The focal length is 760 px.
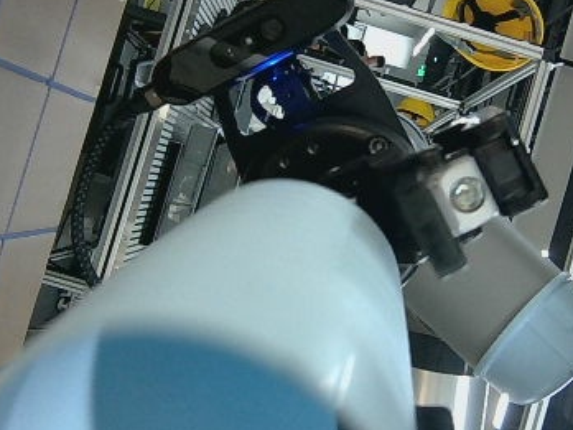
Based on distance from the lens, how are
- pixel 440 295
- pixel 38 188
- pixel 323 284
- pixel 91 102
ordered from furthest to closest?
pixel 91 102 > pixel 38 188 > pixel 440 295 > pixel 323 284

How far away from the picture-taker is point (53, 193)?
1.318m

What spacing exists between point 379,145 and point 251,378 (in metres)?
0.121

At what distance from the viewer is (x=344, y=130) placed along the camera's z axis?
276 millimetres

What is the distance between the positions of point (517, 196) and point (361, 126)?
0.088 meters

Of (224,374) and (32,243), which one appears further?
(32,243)

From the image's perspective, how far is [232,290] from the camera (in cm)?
13.5

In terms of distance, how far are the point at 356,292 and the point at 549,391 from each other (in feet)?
0.967

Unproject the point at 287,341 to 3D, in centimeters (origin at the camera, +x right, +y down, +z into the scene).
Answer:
(0.0, 2.0, 12.4)

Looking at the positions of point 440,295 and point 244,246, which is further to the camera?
point 440,295

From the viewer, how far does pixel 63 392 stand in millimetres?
151

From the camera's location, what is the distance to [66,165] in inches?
52.65

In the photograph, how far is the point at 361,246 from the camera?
0.177 metres

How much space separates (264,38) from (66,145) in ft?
3.533

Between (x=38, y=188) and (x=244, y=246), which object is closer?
(x=244, y=246)

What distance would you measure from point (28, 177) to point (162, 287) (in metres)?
1.109

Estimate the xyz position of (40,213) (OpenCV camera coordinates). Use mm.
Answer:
(-402, -4, 1281)

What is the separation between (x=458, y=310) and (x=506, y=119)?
0.215m

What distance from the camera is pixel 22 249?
4.125 ft

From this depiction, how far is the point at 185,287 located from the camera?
0.451 feet

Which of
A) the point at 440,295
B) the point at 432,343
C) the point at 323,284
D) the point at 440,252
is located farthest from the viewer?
the point at 432,343

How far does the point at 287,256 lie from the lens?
0.493ft

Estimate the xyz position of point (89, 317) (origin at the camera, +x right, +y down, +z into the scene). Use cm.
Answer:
(-3.5, 1.8, 14.1)
